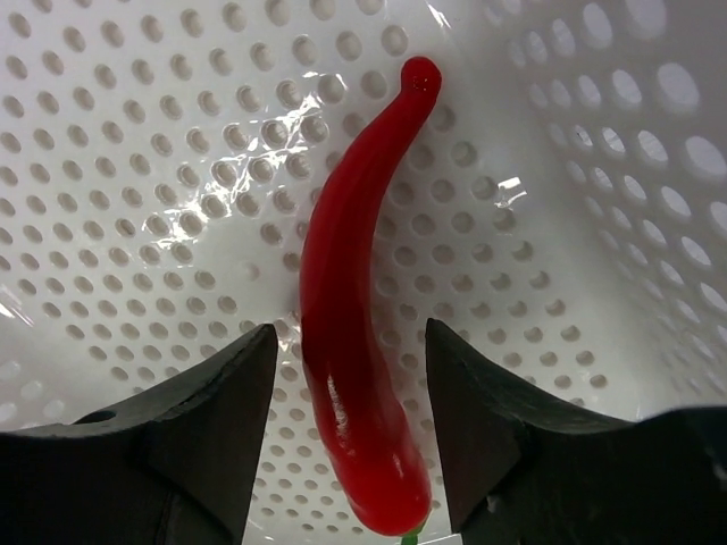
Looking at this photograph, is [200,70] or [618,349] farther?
[618,349]

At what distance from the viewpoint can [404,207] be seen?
137mm

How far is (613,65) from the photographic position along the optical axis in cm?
7.1

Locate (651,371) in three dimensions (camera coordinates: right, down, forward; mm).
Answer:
(96, 32, 149)

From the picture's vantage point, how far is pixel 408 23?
0.373 feet

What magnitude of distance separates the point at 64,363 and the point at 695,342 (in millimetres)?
216

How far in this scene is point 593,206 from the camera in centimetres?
11.7

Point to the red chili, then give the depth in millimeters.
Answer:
[356, 341], 134 millimeters

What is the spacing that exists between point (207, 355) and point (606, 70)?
0.15 meters

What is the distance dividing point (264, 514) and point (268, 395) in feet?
0.36

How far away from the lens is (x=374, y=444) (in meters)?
0.14

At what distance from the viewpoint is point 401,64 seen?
4.67 inches

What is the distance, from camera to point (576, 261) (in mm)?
137

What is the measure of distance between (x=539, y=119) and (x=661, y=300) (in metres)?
0.06

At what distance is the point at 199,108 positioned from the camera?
0.13m

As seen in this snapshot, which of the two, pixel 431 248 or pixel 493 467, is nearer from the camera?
pixel 493 467

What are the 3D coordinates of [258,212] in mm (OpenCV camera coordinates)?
(-34, -20, 143)

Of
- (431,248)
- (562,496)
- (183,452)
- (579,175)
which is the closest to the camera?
(562,496)
